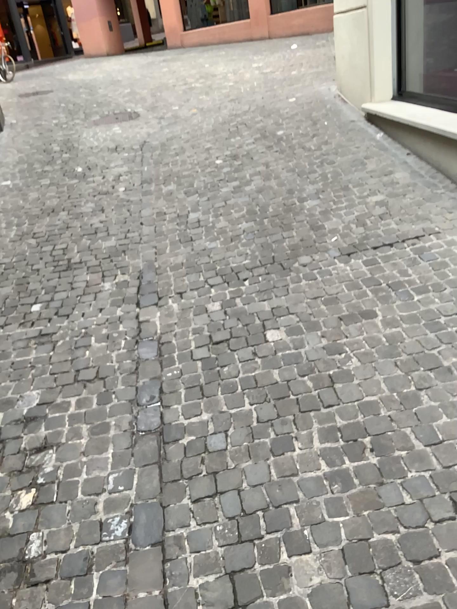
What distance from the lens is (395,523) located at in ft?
5.45

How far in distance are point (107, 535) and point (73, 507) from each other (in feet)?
0.68

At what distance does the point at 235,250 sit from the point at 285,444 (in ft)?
5.88

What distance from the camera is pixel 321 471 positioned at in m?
1.88

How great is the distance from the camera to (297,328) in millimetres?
2646

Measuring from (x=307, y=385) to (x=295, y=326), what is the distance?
46cm

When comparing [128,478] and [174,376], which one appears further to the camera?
[174,376]

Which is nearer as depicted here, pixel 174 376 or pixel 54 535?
pixel 54 535

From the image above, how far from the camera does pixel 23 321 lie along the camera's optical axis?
3.15m

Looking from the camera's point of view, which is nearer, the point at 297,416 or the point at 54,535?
the point at 54,535

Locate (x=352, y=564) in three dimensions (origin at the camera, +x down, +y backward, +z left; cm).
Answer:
(82, -157, -38)

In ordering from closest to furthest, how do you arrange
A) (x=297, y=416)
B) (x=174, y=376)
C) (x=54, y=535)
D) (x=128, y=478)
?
(x=54, y=535), (x=128, y=478), (x=297, y=416), (x=174, y=376)

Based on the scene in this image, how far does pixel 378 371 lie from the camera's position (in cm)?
227

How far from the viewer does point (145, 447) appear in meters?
2.13

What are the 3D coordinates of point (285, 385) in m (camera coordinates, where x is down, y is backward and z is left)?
(0.40, -2.31, -0.26)

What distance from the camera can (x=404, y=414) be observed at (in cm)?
204

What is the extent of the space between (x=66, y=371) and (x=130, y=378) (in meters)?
0.37

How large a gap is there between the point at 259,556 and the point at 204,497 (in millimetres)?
319

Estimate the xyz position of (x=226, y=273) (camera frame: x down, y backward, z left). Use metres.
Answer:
(-0.16, -3.29, 0.01)

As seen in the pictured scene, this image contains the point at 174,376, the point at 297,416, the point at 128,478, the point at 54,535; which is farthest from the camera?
the point at 174,376

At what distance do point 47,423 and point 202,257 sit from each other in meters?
1.63

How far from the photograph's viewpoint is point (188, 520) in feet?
5.92

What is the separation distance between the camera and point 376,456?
1.90m
